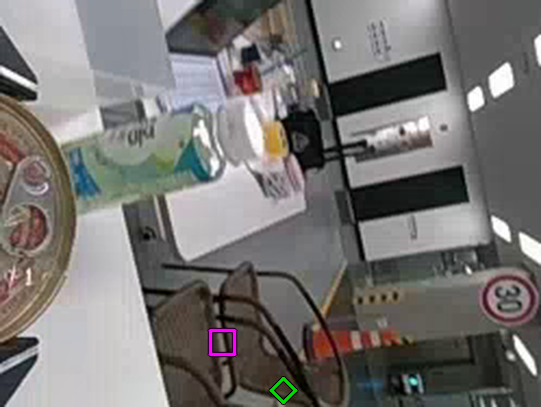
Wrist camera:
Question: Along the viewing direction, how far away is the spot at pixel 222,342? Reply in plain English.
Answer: It's 1.62 metres away.

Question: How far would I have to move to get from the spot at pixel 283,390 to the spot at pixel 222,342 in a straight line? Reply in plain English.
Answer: About 0.27 metres apart.

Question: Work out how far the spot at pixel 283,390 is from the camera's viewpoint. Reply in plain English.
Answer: Somewhere near 1.64 metres.

